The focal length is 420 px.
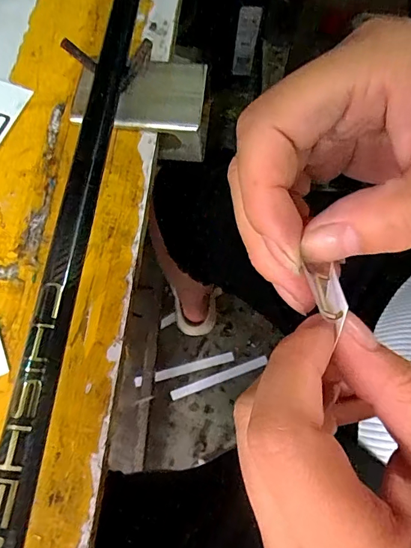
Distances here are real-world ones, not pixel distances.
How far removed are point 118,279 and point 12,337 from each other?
0.209ft

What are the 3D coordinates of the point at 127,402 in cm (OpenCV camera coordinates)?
(-16.5, 27.4, 89.2)

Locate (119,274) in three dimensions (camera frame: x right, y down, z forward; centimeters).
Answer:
(-4.9, 0.0, 23.8)

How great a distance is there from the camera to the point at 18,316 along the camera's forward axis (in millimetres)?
230

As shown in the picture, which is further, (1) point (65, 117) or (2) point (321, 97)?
(1) point (65, 117)

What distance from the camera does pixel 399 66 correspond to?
0.374 feet

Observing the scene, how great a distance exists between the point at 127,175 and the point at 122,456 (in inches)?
29.87

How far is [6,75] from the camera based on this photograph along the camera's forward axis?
0.289 metres

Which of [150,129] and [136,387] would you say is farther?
[136,387]

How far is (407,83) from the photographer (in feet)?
0.381

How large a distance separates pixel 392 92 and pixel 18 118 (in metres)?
0.244

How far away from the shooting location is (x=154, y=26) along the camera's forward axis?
12.17 inches

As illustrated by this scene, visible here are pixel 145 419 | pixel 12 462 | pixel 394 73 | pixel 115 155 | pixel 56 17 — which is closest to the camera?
pixel 394 73

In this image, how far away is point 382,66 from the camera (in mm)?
114

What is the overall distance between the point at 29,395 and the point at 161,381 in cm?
75.5

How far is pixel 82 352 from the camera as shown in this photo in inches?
8.75

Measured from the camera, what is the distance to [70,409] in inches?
8.35

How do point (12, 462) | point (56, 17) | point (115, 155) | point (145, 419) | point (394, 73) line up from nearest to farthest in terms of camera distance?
point (394, 73) → point (12, 462) → point (115, 155) → point (56, 17) → point (145, 419)

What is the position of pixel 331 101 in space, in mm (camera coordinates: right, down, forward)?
(35, -48, 117)

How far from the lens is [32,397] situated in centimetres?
18.1

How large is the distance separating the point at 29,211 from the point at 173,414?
725 mm

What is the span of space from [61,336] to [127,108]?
160mm

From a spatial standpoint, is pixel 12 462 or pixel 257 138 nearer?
pixel 257 138
